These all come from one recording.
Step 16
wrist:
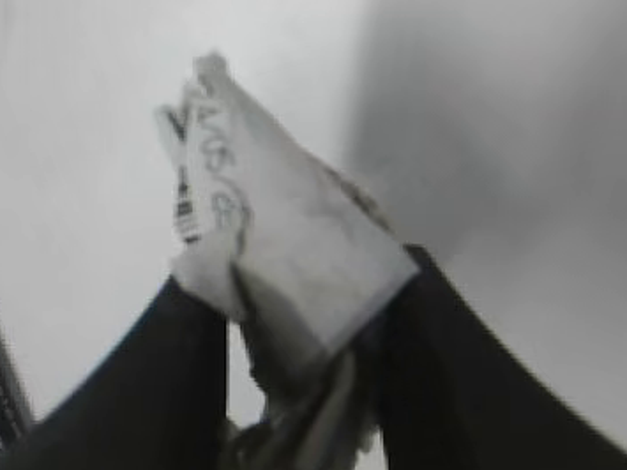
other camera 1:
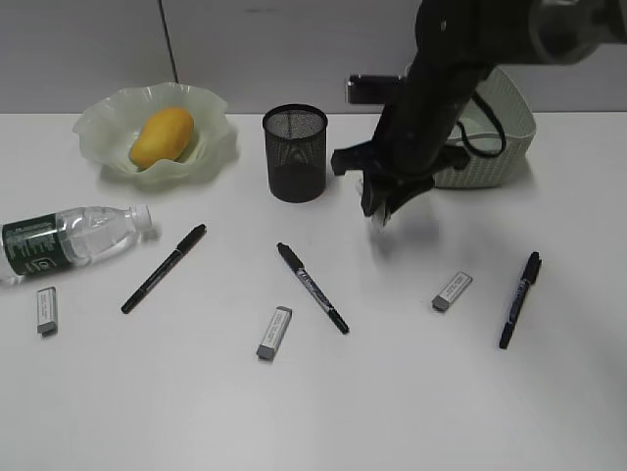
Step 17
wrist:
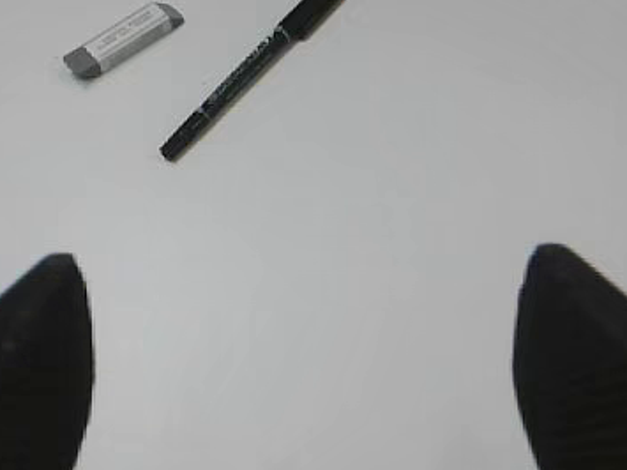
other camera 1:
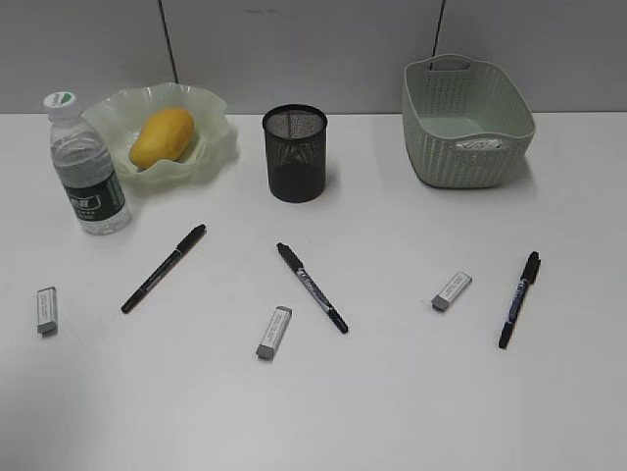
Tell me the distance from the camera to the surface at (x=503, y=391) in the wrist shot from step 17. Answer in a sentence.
The surface at (x=503, y=391) in the wrist shot from step 17 is at a depth of 35.7 centimeters.
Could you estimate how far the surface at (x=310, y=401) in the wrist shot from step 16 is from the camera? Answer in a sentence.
The camera sees the surface at (x=310, y=401) in the wrist shot from step 16 at a depth of 10.7 centimeters.
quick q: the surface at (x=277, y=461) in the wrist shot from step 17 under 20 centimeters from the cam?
Nope
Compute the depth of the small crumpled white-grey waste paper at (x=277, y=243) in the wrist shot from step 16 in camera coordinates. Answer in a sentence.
The small crumpled white-grey waste paper at (x=277, y=243) in the wrist shot from step 16 appears at a camera distance of 10.3 centimeters.
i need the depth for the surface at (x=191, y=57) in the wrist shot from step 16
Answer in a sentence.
Seen from the camera, the surface at (x=191, y=57) in the wrist shot from step 16 lies at a depth of 15.9 centimeters.
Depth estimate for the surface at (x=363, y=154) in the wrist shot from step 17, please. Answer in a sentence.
The surface at (x=363, y=154) in the wrist shot from step 17 has a depth from the camera of 40.8 centimeters.
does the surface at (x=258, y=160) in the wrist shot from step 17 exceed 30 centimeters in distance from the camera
Yep
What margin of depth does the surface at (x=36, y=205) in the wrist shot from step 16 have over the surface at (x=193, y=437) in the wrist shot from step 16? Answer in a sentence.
With the surface at (x=193, y=437) in the wrist shot from step 16 set to zero depth, the surface at (x=36, y=205) in the wrist shot from step 16 sits at 8.6 centimeters.
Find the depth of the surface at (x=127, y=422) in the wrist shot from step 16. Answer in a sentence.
In camera coordinates, the surface at (x=127, y=422) in the wrist shot from step 16 has a depth of 8.0 centimeters.
